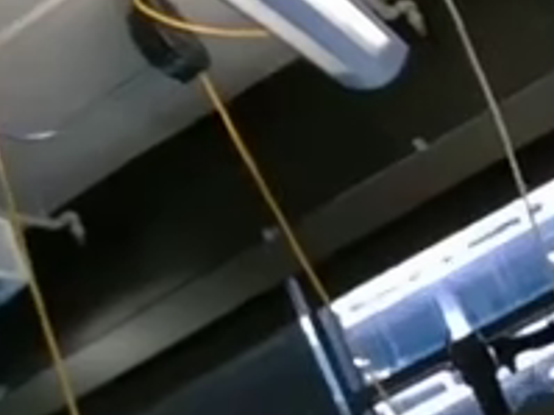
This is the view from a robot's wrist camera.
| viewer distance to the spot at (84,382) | 3.8 meters |
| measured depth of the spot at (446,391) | 3.4 meters |
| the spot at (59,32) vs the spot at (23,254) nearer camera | the spot at (59,32) |
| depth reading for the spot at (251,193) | 3.6 meters |
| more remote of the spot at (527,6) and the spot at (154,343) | the spot at (154,343) |
